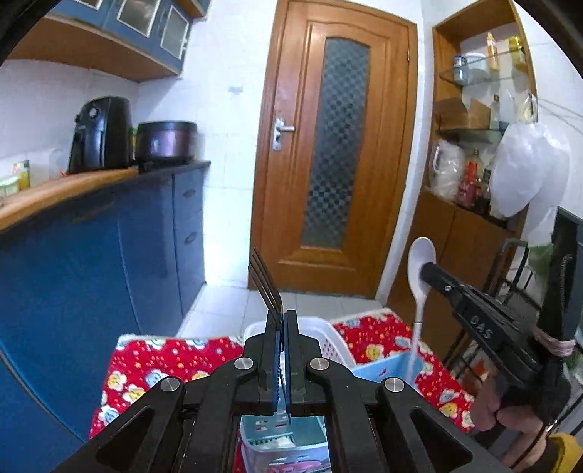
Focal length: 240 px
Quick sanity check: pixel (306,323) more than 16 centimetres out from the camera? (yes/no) yes
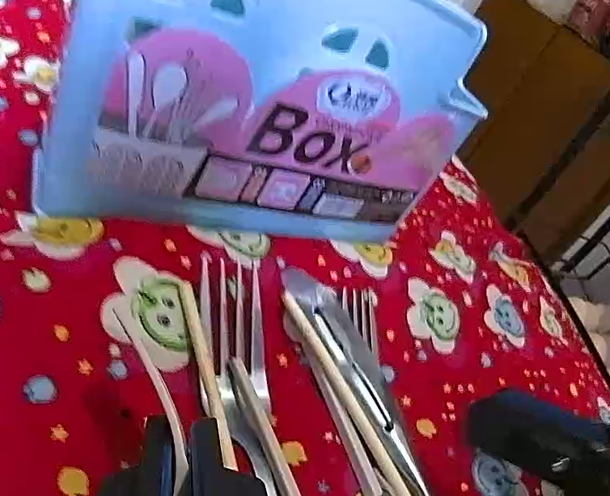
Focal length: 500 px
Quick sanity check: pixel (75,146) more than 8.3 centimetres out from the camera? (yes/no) yes
